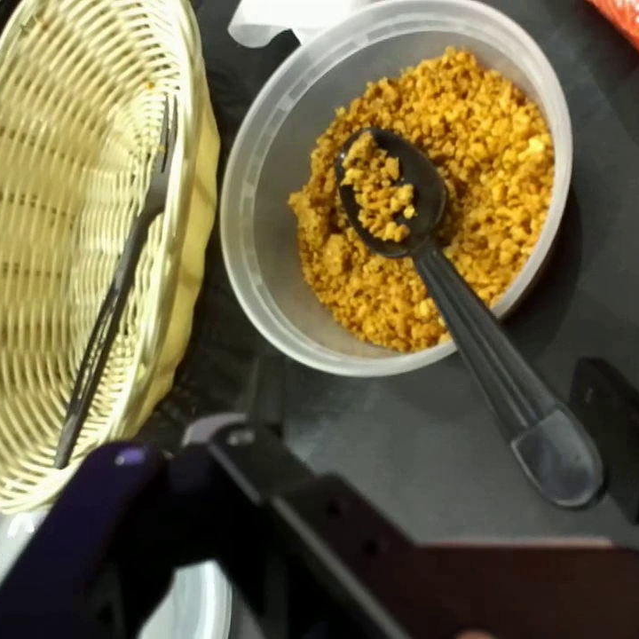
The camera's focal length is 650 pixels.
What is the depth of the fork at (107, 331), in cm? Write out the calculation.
Physical size: about 16.0 cm
Edge pixels: (64, 466), (175, 120)
Apparent size = sqrt((175 - 64)^2 + (466 - 120)^2) = 363 px
Distance from the camera = focal length * physical size / apparent size = 650 * 16.0 / 363 = 28.7 cm
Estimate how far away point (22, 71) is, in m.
0.31
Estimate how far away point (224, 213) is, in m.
0.23
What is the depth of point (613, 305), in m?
0.20
